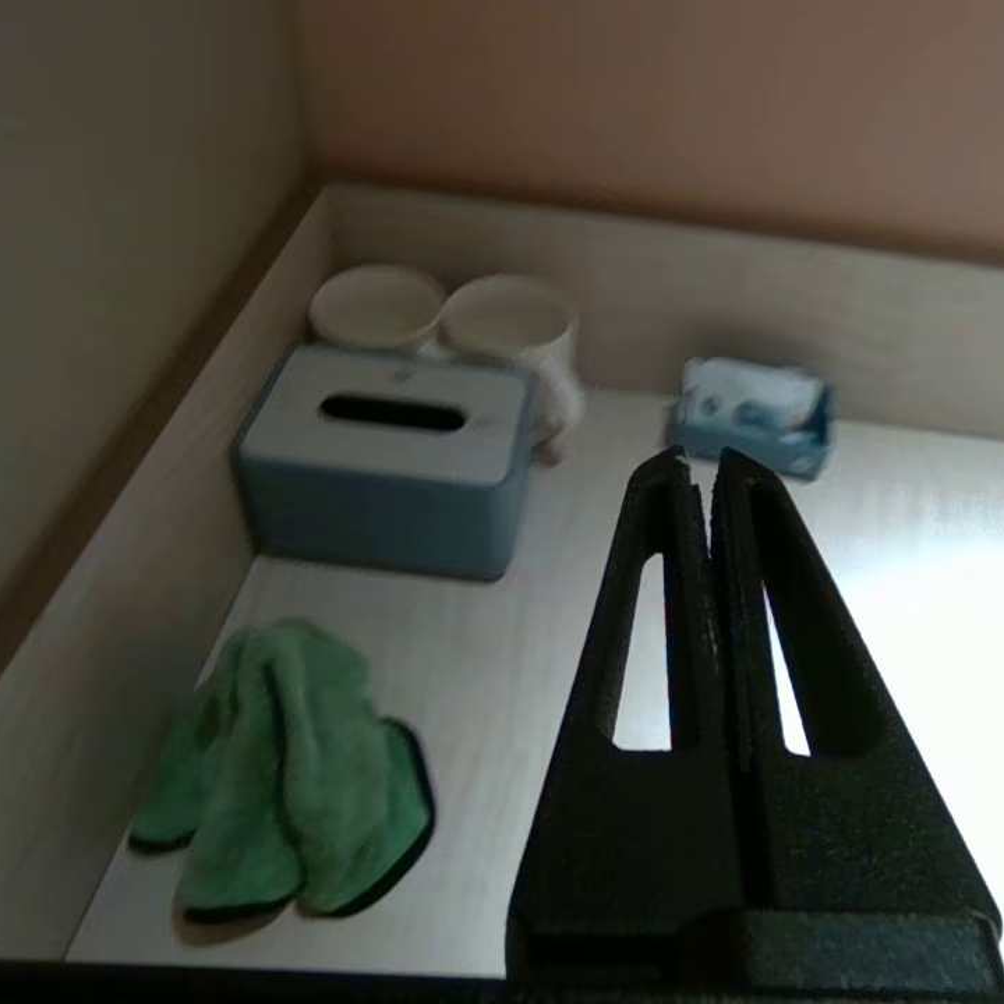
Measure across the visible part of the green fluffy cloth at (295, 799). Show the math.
True size ≈ 14.6 cm
Endpoints: (175, 720), (403, 870)
Apparent size = √((403 - 175)² + (870 - 720)²) = 273 px
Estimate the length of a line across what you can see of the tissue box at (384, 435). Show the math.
True size ≈ 13.5 cm
Endpoints: (368, 566), (394, 357)
Apparent size = √((394 - 368)² + (566 - 357)²) = 211 px
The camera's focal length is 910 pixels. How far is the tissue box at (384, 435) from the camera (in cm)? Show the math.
Depth = focal length × true size / apparent size = 910 × 13.5 / 211 = 58.2 cm
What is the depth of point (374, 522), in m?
0.547
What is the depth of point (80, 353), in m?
0.388
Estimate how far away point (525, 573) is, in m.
0.596
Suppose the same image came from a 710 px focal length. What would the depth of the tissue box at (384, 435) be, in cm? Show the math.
Depth = focal length × true size / apparent size = 710 × 13.5 / 211 = 45.4 cm
